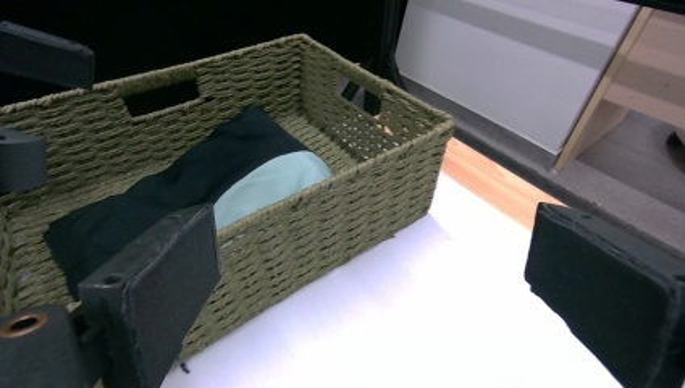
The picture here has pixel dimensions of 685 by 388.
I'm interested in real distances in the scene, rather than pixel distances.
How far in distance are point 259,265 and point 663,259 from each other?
23.5 centimetres

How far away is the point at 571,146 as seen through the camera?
130.4 cm

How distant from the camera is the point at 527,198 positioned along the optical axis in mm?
440

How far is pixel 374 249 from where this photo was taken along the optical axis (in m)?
0.356

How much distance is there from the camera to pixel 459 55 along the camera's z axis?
4.876 ft

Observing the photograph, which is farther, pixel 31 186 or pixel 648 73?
pixel 648 73

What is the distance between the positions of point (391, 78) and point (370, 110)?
7.46 inches

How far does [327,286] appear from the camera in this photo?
32.6cm

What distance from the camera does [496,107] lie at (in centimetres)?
146.3

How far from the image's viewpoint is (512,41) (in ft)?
4.222

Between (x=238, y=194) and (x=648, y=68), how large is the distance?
131.0 cm

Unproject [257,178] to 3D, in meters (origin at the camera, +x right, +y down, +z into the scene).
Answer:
(-0.076, -0.014, 0.321)

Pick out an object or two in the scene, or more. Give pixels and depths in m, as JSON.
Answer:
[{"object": "basket", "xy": [356, 202], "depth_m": 0.291}]

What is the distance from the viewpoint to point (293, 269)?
29.1 cm

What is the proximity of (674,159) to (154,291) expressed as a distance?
197.2 centimetres

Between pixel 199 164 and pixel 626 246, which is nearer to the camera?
pixel 626 246

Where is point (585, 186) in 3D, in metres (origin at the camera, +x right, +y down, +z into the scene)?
(0.926, -0.027, 1.322)

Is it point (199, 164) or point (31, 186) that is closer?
point (31, 186)
